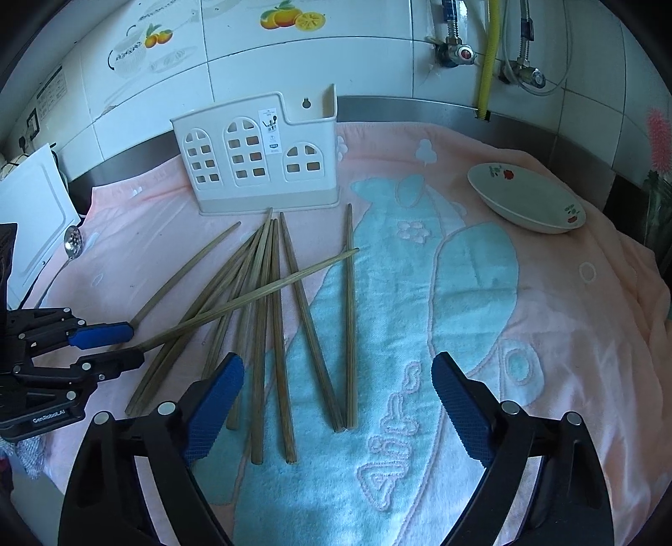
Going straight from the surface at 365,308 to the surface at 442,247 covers 0.109 m.
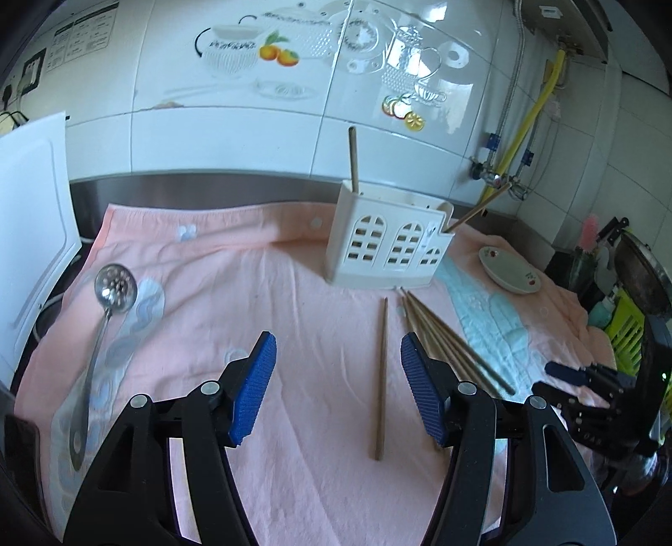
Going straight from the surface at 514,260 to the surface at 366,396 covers 0.573 m.
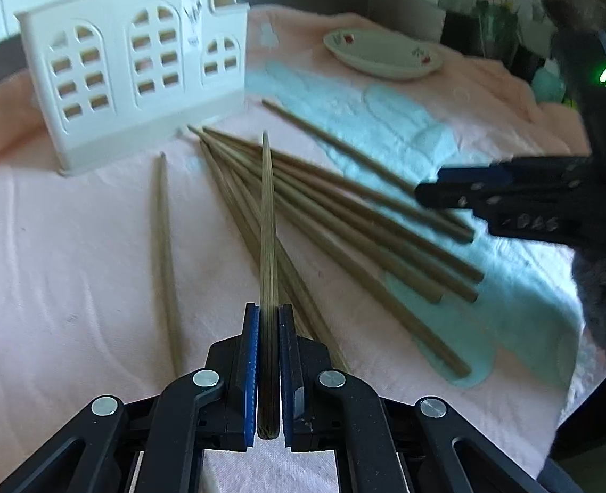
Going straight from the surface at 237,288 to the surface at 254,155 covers 0.117 m.
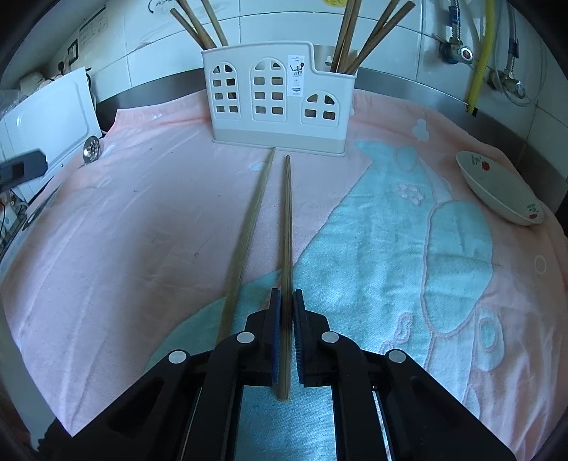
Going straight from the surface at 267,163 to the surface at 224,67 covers 0.141 m.
